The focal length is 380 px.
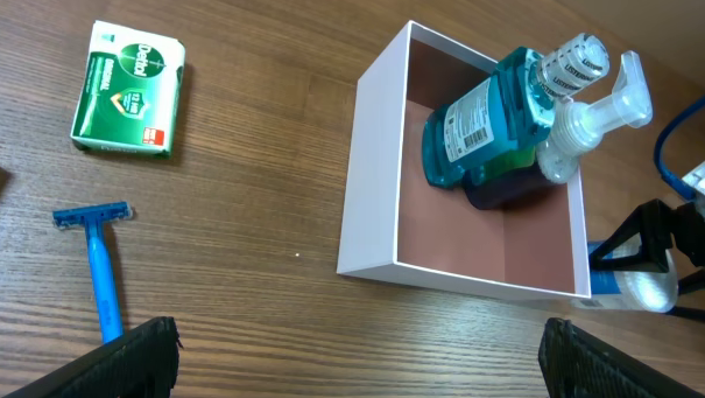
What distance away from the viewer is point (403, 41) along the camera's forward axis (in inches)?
11.33

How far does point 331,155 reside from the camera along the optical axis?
1.109 ft

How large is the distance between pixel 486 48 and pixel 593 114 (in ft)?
0.74

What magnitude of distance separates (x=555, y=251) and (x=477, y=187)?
91 millimetres

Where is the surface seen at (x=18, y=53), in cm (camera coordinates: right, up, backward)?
(-22.4, 9.8, -25.7)

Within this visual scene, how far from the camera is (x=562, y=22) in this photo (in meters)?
0.56

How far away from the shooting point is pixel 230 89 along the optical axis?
1.029 feet

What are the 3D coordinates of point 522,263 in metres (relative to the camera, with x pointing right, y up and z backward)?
(0.170, -0.064, -0.372)

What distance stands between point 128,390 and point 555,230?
1.159 feet

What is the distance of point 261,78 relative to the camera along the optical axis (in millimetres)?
328

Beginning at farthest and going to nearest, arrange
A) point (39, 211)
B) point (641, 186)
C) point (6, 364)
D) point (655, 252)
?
point (641, 186) → point (655, 252) → point (39, 211) → point (6, 364)

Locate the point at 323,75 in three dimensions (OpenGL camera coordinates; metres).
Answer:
(-0.027, 0.116, -0.356)

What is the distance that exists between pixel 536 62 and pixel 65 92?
32.9cm

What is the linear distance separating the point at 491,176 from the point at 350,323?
7.08 inches

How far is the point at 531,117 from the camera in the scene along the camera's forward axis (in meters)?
0.27

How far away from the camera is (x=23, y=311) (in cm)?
22.5

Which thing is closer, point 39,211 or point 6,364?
point 6,364

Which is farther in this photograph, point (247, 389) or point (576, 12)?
point (576, 12)

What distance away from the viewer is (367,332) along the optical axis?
31.1 cm

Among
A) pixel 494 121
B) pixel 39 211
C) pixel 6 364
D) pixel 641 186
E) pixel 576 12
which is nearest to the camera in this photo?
pixel 6 364

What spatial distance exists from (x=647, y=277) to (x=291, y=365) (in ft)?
1.14

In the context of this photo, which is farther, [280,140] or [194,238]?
[280,140]

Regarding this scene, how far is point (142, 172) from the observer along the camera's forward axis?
0.27 m
